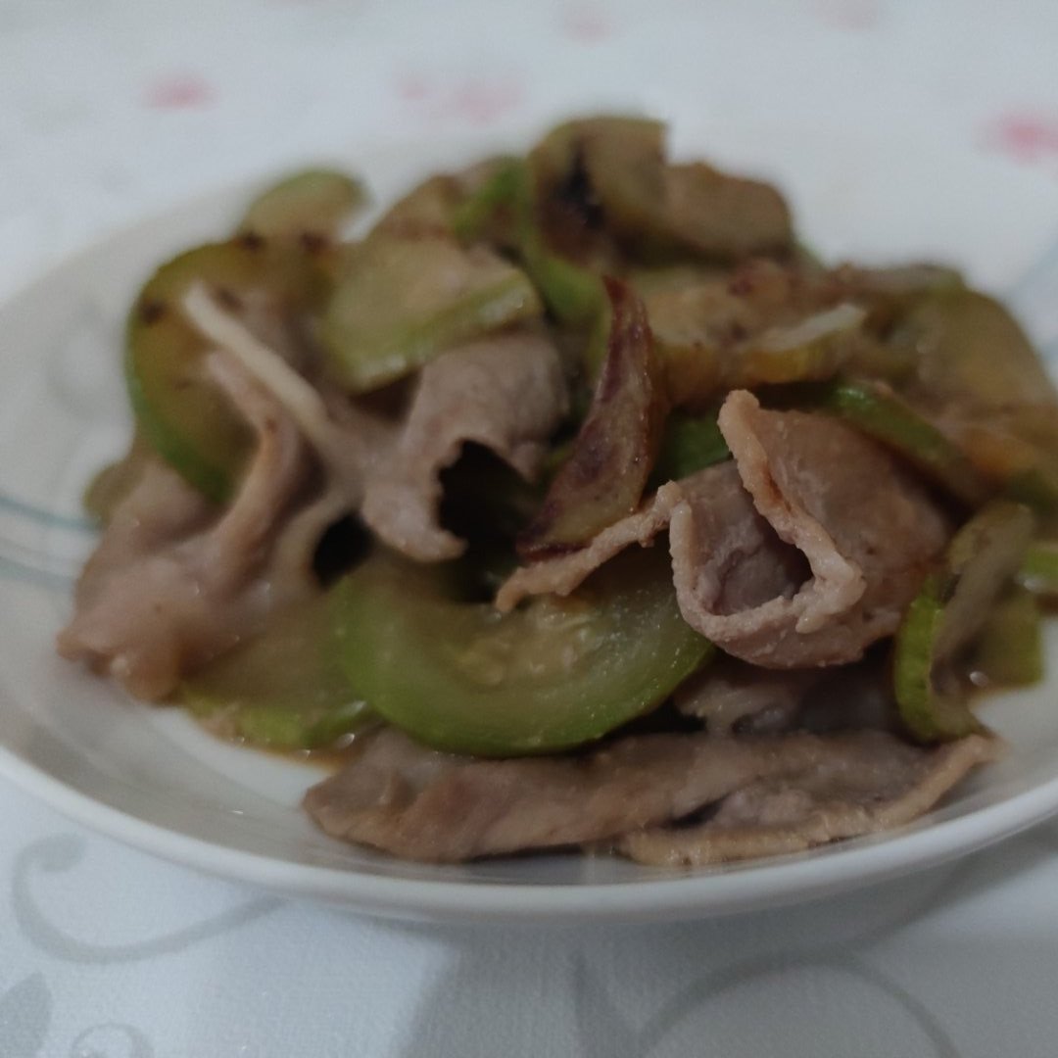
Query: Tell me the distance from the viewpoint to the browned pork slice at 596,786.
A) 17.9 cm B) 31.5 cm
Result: A)
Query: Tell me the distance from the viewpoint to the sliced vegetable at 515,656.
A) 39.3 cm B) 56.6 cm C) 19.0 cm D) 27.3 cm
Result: C)
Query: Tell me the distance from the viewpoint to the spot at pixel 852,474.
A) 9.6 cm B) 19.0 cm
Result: B)
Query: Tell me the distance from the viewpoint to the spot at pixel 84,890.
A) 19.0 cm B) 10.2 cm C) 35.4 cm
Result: A)
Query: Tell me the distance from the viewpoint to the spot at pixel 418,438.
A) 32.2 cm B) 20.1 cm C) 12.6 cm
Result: B)
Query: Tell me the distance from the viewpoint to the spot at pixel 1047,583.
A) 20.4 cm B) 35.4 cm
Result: A)
